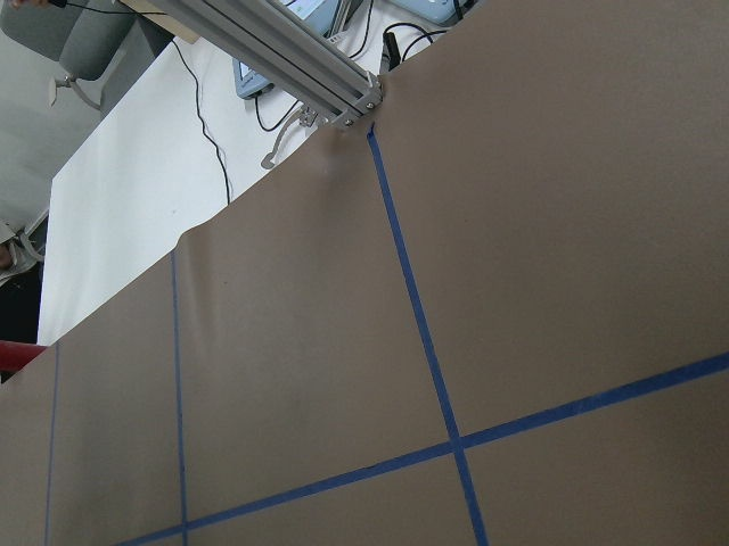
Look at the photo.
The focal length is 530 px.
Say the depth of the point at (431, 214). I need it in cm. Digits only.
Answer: 51.4
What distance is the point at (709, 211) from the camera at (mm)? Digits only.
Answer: 361
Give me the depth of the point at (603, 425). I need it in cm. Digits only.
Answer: 37.3
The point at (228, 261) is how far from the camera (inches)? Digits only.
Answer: 28.1
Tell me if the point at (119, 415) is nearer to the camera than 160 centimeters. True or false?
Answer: True.
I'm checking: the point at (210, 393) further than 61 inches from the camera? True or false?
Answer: False.
